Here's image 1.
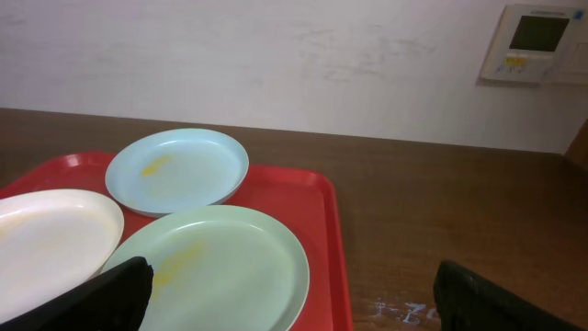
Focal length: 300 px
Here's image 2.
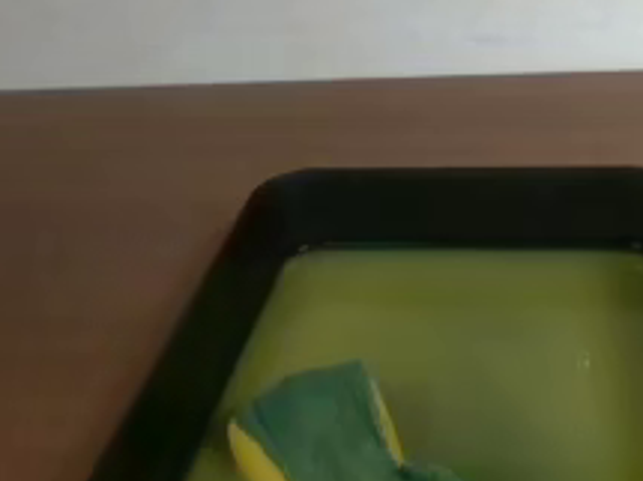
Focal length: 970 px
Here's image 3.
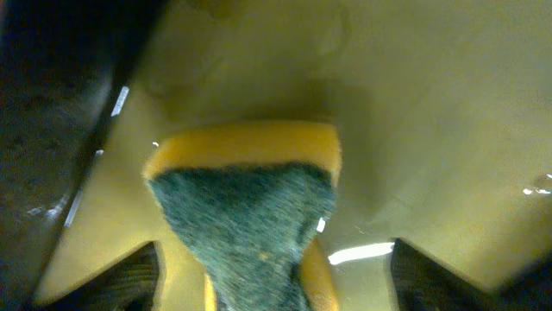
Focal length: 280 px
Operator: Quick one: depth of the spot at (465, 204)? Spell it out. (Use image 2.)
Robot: Seventeen inches
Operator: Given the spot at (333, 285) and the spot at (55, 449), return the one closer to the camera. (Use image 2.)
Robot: The spot at (55, 449)
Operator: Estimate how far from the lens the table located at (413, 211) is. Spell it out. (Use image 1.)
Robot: Sixteen inches
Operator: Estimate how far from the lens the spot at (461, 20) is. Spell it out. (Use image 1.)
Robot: Twenty inches
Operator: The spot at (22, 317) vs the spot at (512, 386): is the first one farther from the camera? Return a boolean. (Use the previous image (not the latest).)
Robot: True
